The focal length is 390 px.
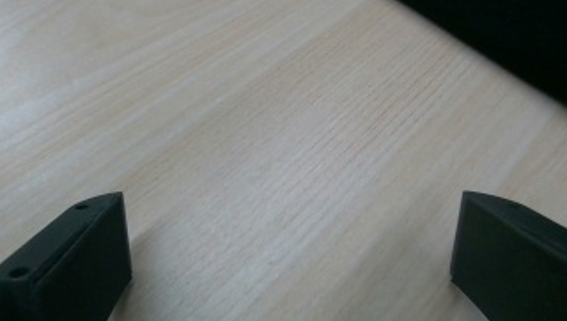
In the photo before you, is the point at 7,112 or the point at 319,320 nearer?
the point at 319,320

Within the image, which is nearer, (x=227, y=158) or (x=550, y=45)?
(x=227, y=158)

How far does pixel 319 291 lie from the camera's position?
10.6 cm

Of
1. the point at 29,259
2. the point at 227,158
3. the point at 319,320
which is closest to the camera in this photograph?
the point at 29,259

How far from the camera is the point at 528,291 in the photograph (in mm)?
71

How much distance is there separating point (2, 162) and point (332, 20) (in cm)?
13.5

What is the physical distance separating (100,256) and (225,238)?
44 mm

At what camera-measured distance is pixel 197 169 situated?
0.12 metres

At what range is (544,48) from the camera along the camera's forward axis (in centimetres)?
15.9

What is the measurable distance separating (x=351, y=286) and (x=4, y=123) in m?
0.12

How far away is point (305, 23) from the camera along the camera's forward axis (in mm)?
164

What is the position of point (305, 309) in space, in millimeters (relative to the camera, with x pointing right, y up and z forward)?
(6, -40, 103)

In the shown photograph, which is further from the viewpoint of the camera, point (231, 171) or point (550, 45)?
point (550, 45)

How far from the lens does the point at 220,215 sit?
0.378 feet

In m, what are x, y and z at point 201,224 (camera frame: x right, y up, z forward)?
(-0.025, -0.019, 0.113)

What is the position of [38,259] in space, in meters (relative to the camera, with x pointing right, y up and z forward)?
(-0.040, -0.016, 0.059)

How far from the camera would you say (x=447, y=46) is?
0.538 ft

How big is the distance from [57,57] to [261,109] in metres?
0.08

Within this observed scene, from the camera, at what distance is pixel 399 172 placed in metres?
0.13

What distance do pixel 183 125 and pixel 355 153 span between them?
59 mm

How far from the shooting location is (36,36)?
149 mm

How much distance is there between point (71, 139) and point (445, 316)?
12.7 centimetres

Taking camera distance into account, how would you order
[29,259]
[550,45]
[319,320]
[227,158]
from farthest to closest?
[550,45], [227,158], [319,320], [29,259]
